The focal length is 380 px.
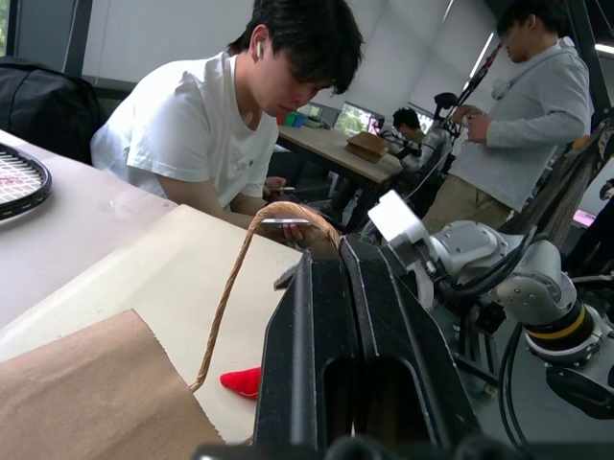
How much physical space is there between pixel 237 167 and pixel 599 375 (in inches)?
30.14

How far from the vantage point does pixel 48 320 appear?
327mm

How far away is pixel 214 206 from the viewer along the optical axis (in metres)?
0.789

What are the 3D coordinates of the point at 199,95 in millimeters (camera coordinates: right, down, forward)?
(-212, -268, 733)

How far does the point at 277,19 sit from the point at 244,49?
5.48 inches

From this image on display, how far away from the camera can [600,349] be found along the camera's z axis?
331mm

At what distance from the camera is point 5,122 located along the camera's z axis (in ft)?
2.194

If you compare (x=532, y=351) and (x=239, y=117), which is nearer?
(x=532, y=351)

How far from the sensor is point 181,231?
1.803ft

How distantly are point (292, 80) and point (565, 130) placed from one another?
0.934 m

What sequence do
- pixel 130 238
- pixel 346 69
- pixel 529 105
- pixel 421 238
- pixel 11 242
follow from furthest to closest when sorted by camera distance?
pixel 529 105
pixel 346 69
pixel 130 238
pixel 11 242
pixel 421 238

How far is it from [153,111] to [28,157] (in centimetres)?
24.6

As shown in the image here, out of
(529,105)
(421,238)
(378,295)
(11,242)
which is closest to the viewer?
(378,295)

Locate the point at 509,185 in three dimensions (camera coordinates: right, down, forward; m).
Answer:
(0.687, -0.161, 1.283)

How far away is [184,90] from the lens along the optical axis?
719mm

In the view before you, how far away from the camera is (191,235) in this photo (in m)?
0.551

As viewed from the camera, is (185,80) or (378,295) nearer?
(378,295)

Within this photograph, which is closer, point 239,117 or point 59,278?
point 59,278

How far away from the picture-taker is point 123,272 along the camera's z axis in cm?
42.2

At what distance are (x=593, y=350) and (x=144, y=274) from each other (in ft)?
1.492

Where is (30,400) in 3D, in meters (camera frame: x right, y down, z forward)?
(-0.104, 0.063, 0.139)

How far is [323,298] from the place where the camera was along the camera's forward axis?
0.069 m

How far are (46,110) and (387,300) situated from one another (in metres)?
0.865
